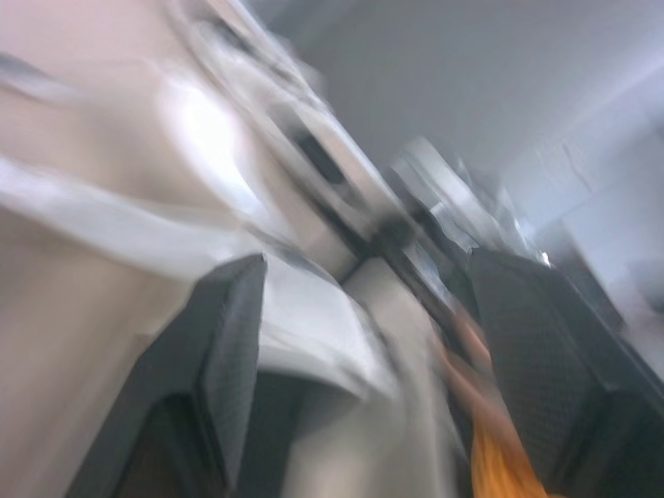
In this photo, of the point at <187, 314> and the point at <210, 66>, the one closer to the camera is the point at <187, 314>.
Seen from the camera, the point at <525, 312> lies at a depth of 73 millimetres.
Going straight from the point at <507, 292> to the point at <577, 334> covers 18 millimetres.
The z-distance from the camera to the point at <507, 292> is 80 millimetres.
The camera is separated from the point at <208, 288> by 74 millimetres.
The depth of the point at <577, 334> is 63 millimetres.
